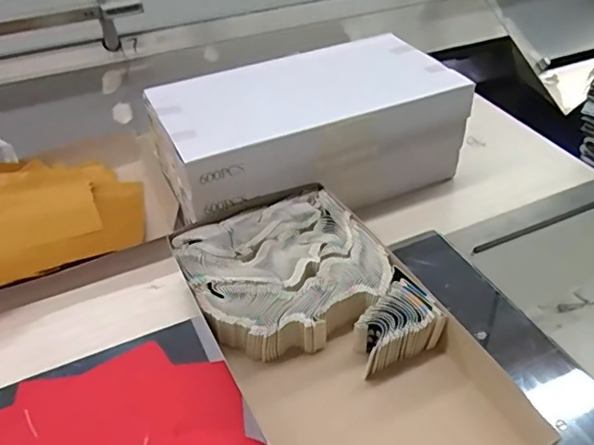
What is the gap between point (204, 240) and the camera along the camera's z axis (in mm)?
496

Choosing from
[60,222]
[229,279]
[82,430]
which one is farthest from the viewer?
[60,222]

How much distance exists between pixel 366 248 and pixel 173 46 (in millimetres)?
781

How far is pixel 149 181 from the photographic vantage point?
64.8cm

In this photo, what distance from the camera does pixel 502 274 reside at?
50.3cm

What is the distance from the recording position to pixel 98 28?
3.408 feet

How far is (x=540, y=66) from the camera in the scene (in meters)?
1.189

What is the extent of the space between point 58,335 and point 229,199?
7.60 inches

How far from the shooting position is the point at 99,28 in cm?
104.4

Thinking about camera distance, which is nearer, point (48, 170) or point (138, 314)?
point (138, 314)

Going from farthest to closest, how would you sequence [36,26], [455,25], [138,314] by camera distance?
[455,25] → [36,26] → [138,314]

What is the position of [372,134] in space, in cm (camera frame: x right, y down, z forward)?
(7.6, -8.8, 55.2)

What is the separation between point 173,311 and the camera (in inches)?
19.77

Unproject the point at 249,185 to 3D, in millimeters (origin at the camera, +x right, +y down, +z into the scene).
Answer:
(-45, -35, 514)

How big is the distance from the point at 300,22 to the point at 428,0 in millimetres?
304

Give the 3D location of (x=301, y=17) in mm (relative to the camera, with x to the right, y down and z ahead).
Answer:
(9, -429, 1149)

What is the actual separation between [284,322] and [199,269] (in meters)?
0.095

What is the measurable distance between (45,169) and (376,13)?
801 millimetres

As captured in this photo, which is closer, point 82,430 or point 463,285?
point 82,430

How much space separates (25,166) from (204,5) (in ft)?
3.375

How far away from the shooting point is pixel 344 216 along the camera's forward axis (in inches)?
20.00

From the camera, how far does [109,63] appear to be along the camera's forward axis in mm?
1075
